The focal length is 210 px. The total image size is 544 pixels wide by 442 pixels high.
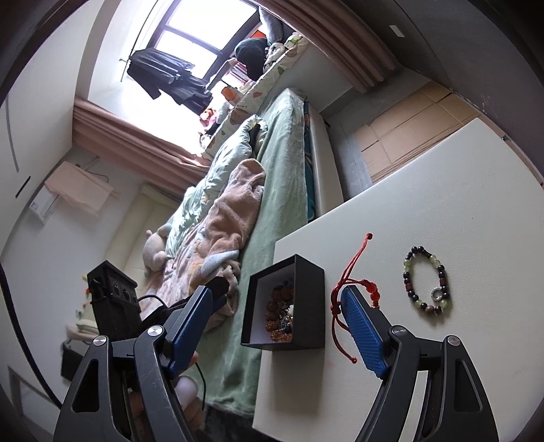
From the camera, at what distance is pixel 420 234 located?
0.636ft

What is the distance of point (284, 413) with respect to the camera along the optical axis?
207 millimetres

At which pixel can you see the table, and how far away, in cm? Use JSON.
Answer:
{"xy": [442, 203], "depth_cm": 18.1}

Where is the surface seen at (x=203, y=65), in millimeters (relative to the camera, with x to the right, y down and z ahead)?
(-890, -2101, 1868)

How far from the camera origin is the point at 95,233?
1.699 m

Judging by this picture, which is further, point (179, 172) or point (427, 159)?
point (179, 172)

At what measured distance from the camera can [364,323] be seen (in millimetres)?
80

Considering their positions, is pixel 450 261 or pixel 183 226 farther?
pixel 183 226

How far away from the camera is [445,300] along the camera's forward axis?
13.9 cm

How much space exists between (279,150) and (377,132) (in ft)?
2.238

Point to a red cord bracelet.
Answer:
(374, 295)

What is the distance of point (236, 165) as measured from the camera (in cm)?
84.0

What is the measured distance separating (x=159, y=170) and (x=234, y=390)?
224.2cm

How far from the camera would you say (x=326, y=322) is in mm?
247

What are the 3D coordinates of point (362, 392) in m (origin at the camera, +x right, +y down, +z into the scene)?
(0.090, 0.164, 0.158)

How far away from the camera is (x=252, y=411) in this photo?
0.253m

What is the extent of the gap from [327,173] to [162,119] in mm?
2115

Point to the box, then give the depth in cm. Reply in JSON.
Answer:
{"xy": [307, 299], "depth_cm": 24.4}

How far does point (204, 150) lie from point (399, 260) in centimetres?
212.7

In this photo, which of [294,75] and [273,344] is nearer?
[273,344]
